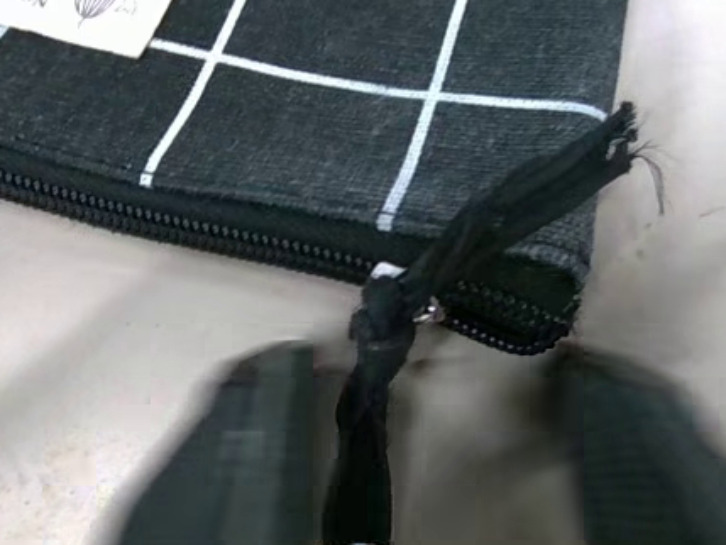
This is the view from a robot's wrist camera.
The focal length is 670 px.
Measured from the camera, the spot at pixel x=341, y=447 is 84 millimetres away.
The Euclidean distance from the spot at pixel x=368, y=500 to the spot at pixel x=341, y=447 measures 8 millimetres.
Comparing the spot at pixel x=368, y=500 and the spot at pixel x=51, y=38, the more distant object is the spot at pixel x=51, y=38.
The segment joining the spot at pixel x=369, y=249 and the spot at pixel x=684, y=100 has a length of 66 millimetres.
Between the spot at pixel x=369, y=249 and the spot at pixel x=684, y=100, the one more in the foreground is the spot at pixel x=369, y=249.
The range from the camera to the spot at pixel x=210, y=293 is 106 millimetres.
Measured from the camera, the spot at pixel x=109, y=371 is 102 millimetres away.
